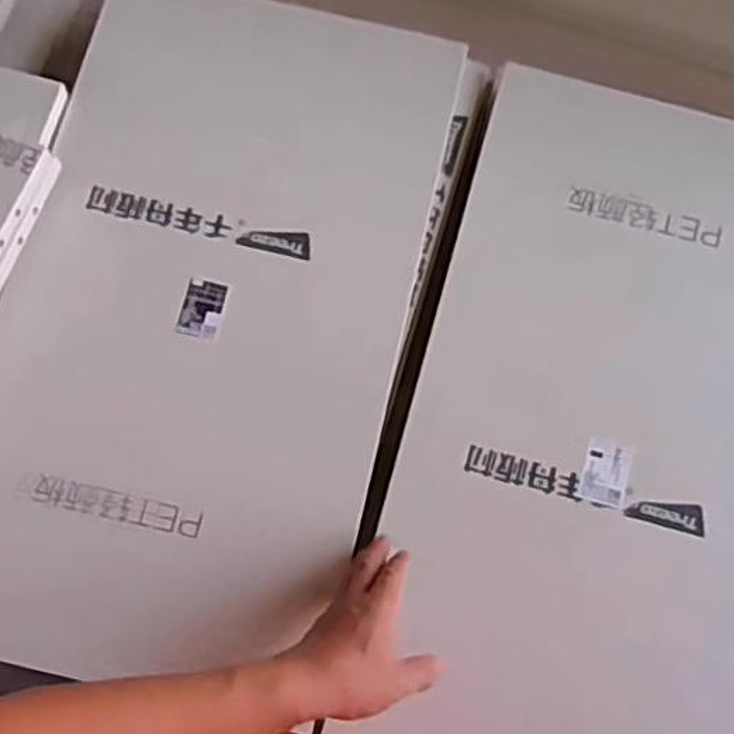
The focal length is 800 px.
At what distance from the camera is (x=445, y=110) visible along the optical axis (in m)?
0.844

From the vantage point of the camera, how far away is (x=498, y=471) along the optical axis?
0.713m

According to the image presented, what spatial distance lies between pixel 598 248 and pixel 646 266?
0.048 metres

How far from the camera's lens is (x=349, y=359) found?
0.737 metres

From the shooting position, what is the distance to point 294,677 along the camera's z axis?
0.496m

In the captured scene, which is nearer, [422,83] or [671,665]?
[671,665]

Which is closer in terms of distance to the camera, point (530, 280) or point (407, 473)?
point (407, 473)

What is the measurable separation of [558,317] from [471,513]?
0.207 meters

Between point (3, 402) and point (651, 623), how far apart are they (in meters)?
0.595

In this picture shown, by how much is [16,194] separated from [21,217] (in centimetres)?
2.0

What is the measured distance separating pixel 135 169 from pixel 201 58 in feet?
0.491

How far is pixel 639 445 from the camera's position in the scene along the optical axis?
0.730 metres

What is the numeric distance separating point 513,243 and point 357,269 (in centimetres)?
15.3

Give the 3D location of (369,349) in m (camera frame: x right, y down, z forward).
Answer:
(0.001, -0.014, 0.742)

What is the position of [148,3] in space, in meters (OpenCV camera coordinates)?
(-0.225, -0.365, 0.861)

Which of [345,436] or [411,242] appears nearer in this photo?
[345,436]

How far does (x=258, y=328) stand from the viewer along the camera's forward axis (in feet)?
2.420

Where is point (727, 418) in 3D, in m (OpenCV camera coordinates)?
(0.321, 0.049, 0.736)

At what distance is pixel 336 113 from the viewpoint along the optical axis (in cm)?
84.7

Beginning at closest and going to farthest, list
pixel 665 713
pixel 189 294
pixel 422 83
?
pixel 665 713
pixel 189 294
pixel 422 83

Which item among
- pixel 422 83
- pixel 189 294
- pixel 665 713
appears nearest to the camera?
pixel 665 713

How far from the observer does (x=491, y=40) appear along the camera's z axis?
47.38 inches

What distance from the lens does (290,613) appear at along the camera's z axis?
25.90 inches
